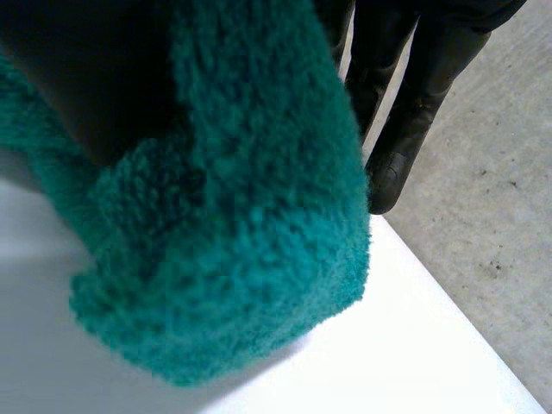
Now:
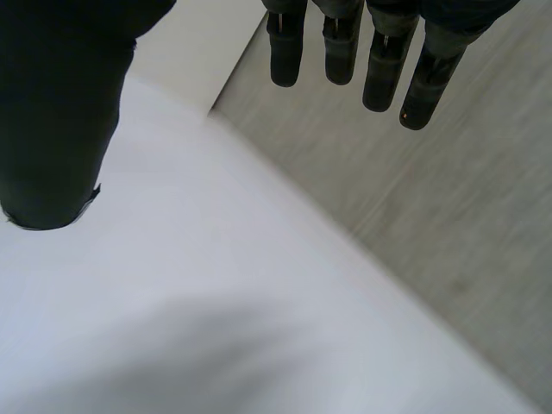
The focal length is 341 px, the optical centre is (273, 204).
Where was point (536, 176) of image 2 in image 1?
out of view
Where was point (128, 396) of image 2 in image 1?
out of view
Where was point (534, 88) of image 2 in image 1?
out of view
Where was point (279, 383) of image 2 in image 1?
out of view
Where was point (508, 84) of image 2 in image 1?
out of view
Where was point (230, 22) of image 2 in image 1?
out of view
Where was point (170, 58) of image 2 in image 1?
out of view
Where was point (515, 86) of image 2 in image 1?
out of view
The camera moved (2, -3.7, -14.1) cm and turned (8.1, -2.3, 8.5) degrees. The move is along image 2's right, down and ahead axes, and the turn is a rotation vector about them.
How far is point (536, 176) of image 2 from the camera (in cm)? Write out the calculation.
Match in image 1: out of view, so can't triangulate
Estimated depth ~ 53.9 cm
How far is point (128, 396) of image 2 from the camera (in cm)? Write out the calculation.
Match in image 1: out of view, so can't triangulate
Estimated depth ~ 17.5 cm
